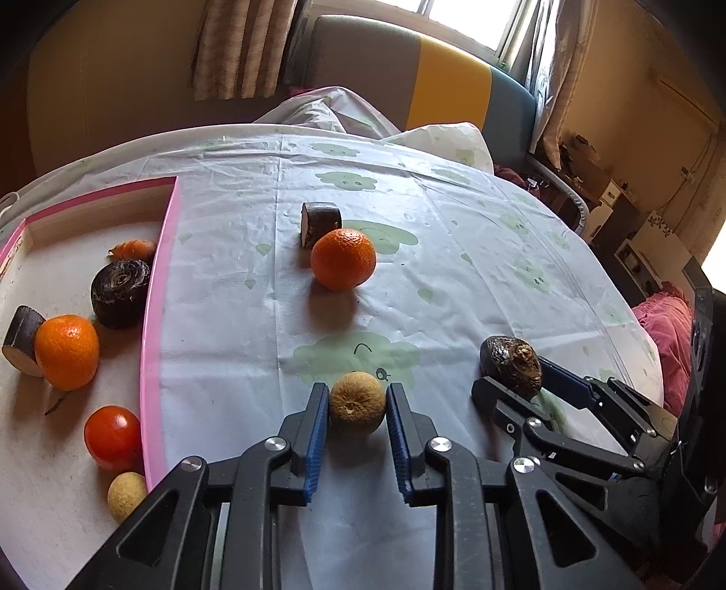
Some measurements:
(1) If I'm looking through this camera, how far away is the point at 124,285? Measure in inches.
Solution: That's 4.3 inches.
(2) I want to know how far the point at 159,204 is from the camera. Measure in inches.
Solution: Somewhere near 6.9 inches.
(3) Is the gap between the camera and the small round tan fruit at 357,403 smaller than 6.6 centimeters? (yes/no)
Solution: No
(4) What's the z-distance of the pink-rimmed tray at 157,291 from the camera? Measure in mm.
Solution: Approximately 120 millimeters.
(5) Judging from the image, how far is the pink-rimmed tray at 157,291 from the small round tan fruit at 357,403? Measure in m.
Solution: Close to 0.117 meters.
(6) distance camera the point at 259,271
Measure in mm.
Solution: Maybe 172 millimeters.
